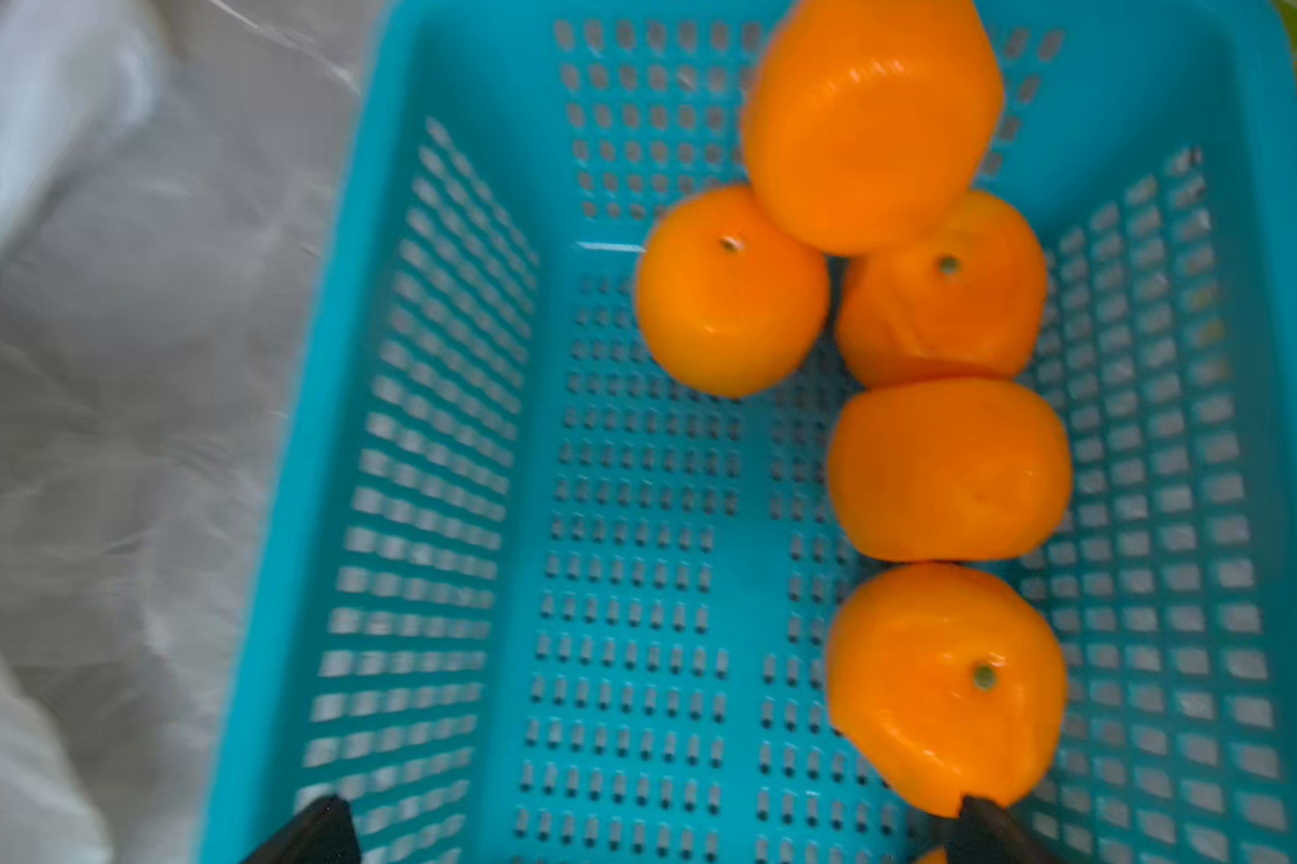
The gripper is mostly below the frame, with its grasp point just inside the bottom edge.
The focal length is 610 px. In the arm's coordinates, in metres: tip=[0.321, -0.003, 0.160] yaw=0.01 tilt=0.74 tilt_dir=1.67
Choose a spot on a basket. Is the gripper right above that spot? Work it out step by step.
Basket: at (440, 505)
Going straight down, the gripper lands at: (681, 736)
Offset right in the image ≈ -0.080 m
Offset up in the image ≈ 0.072 m
Image right, in the arm's axes = (cos(yaw), sin(yaw)) = (cos(0.01), sin(0.01)) = (1.000, 0.010)
Image up, in the arm's axes = (-sin(yaw), cos(yaw)) = (-0.010, 1.000)
Move = offset right × image right + offset up × image up = -0.080 × (1.000, 0.010) + 0.072 × (-0.010, 1.000) = (-0.081, 0.071) m
Goal = tip + move = (0.321, -0.003) + (-0.081, 0.071) = (0.240, 0.068) m
Distance to move = √((-0.081)² + 0.071²) = 0.108 m
Lined up (within 0.02 m)? 0.108 ≥ 0.02, so no
